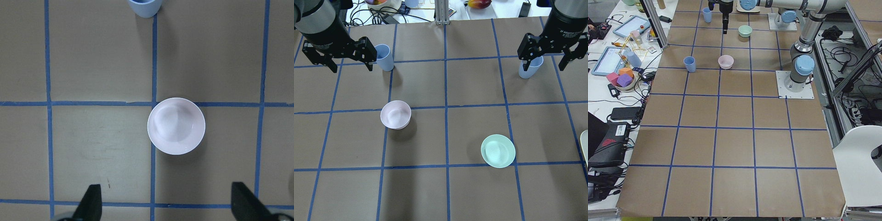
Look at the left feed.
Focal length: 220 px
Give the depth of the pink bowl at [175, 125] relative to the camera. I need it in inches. 19.0 inches.
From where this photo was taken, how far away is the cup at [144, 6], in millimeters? Estimated at 386 millimeters.
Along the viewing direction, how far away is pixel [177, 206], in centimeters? Roughly 50.8 centimeters from the viewpoint.
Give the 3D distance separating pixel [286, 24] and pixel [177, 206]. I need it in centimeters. Best guess: 46.7 centimeters.
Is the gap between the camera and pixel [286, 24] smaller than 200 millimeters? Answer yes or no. No
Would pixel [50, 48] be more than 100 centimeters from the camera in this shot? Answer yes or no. No
